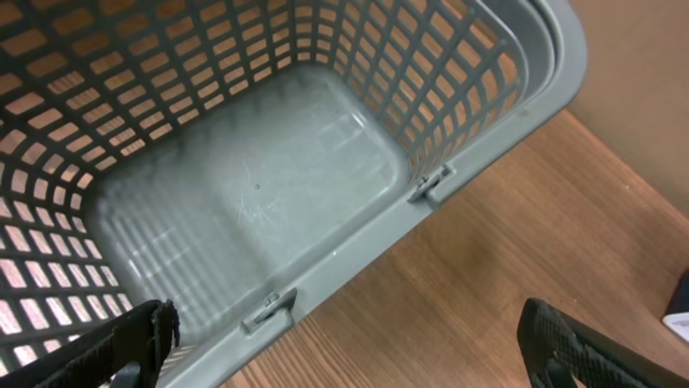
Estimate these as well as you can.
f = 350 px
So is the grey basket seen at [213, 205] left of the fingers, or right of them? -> Confirmed: left.
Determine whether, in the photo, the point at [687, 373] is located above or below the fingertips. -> In the photo, the point at [687, 373] is below the fingertips.
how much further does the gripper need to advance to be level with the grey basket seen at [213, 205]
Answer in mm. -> Roughly 300 mm.
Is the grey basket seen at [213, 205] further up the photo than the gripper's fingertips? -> Yes.
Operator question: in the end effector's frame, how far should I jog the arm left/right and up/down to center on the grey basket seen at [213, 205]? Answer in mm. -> You'd move 158 mm to the left and 124 mm down.
